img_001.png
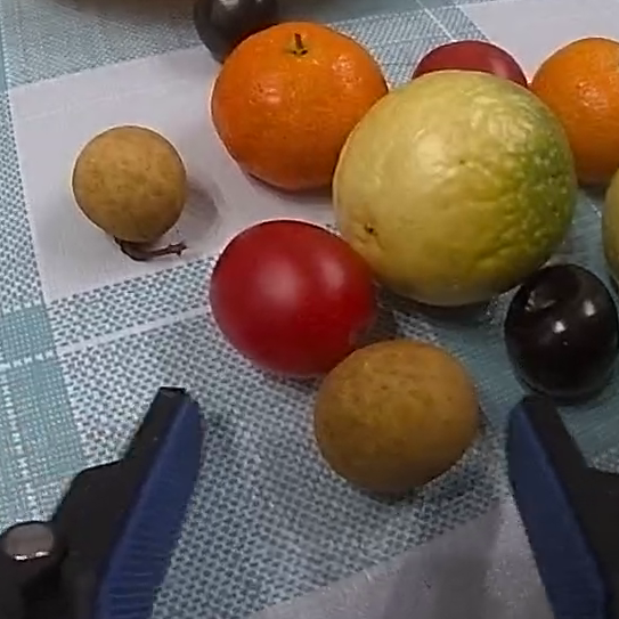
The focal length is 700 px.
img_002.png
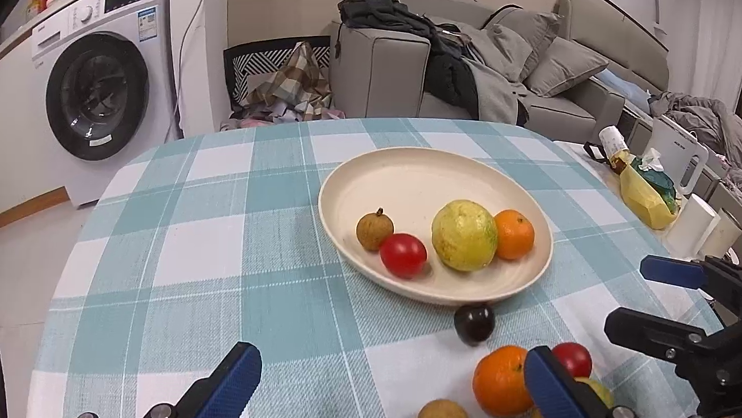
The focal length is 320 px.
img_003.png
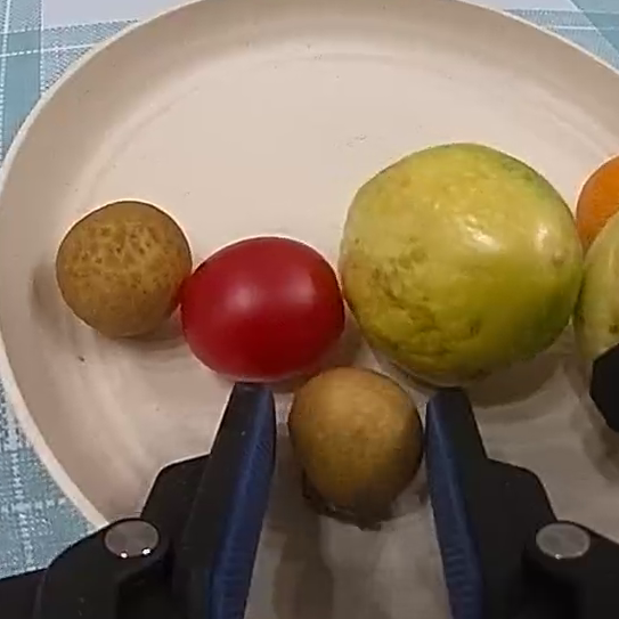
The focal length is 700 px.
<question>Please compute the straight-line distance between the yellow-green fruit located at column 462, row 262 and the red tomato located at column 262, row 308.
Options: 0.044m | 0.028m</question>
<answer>0.044m</answer>
